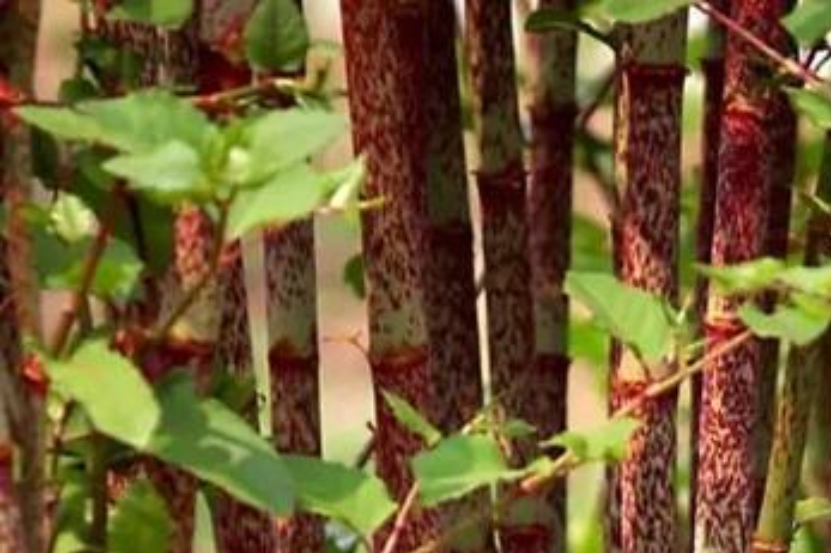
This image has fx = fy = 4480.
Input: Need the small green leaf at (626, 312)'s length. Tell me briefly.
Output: Roughly 0.05 metres at its longest.
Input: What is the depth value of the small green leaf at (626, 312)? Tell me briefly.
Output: That's 1.64 metres.
